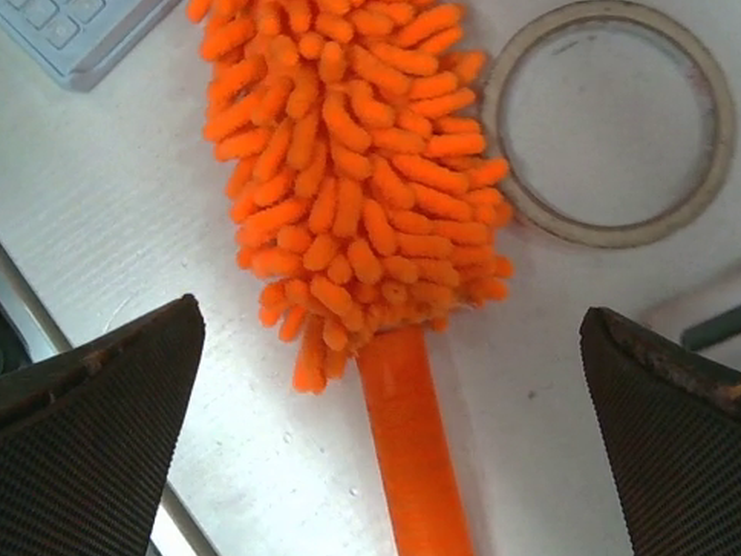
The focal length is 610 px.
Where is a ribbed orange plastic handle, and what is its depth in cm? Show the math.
Position in the image: (427, 518)
Edges: (383, 479), (450, 465)
Span in pixels = √((450 − 383)² + (479 − 465)²) = 68 px
Real span ≈ 2.2 cm
Depth = focal length × real span ÷ span in pixels = 610 × 2.2 ÷ 68 = 19.7 cm
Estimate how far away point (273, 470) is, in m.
0.216
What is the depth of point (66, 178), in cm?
22.4
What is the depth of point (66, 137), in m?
0.226
